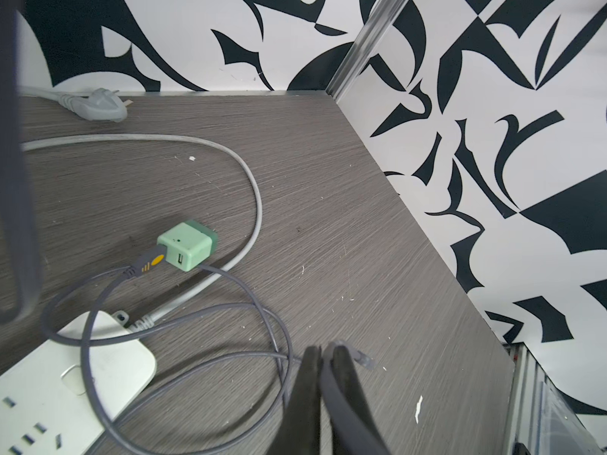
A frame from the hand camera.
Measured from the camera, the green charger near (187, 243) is 26.0 cm away.
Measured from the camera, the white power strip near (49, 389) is 19.3 cm away.
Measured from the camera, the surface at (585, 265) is 44.0 cm away.
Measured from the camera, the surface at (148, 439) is 22.5 cm away.
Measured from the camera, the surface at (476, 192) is 52.6 cm away.
